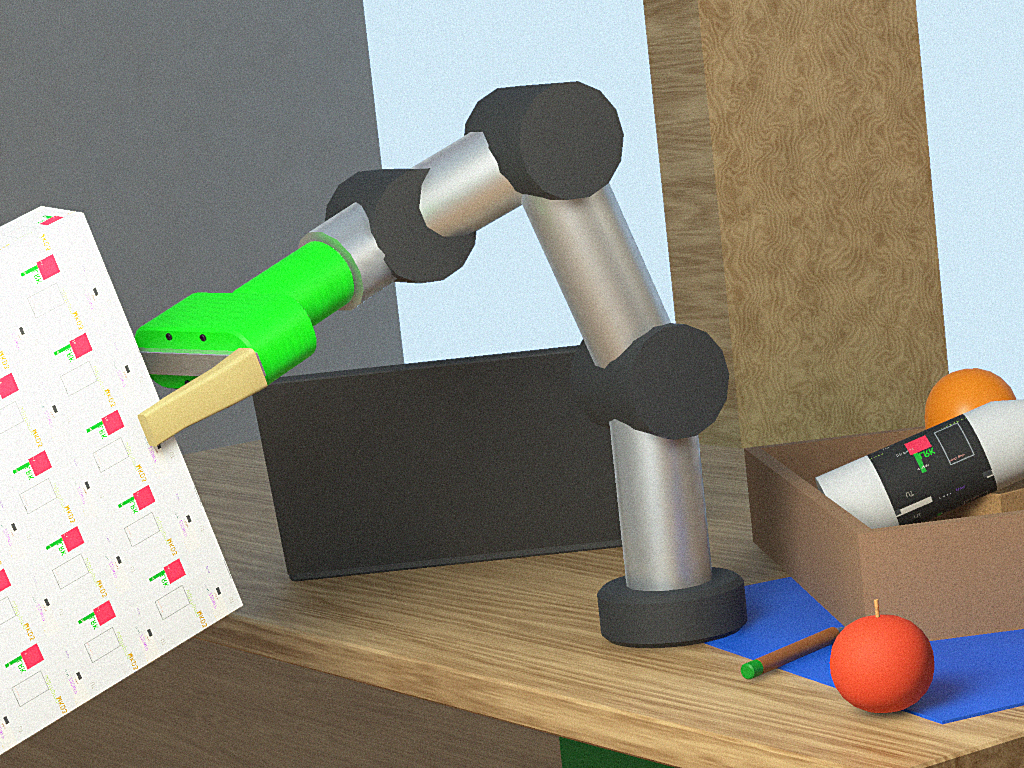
Prompt: What depth would a depth sensor at the camera report for the pen located at (790, 653)? Roughly is fine. Tell me briefly.
Response: Maybe 6 ft.

Prompt: Please tell me the depth of the laptop located at (435, 465) as seen from the camera. Roughly is fine. Tell me briefly.
Response: The laptop located at (435, 465) sits about 7 ft away.

Prompt: Work out how far the point at (952, 522) is from the camera's viewpoint. Roughly is fine. Tell me briefly.
Response: About 6 ft.

Prompt: Looking at this photo, what's the depth of the point at (234, 642)? Roughly is fine. Tell me briefly.
Response: Depth: 7 ft.

Prompt: the point at (707, 466) further from lens than the point at (626, 605)
Reply YES or NO.
Response: YES

Prompt: The point at (969, 504) to the point at (234, 642), how far? Roughly is fine. Tell me briefly.
Response: About 2 ft.

